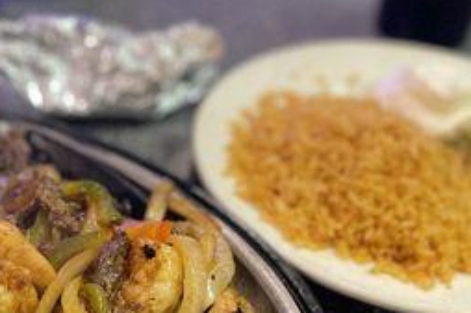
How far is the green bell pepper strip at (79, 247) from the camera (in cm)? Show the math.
Edges: (51, 263), (110, 231)
True size ≈ 2.4 cm
Size in the image = √((110 − 51)² + (263 − 231)²) = 67 px
Focal length ≈ 770 px
Distance from the camera = focal length × true size ÷ size in the image = 770 × 2.4 ÷ 67 = 27.6 cm
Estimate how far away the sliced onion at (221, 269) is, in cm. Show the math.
Edges: (223, 235), (211, 304)
True size ≈ 2.6 cm
Size in the image = √((223 − 211)² + (304 − 235)²) = 70 px
Distance from the camera = focal length × true size ÷ size in the image = 770 × 2.6 ÷ 70 = 28.6 cm
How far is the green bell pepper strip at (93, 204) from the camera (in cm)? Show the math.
Edges: (66, 180), (119, 224)
True size ≈ 2.7 cm
Size in the image = √((119 − 66)² + (224 − 180)²) = 69 px
Distance from the camera = focal length × true size ÷ size in the image = 770 × 2.7 ÷ 69 = 30.1 cm
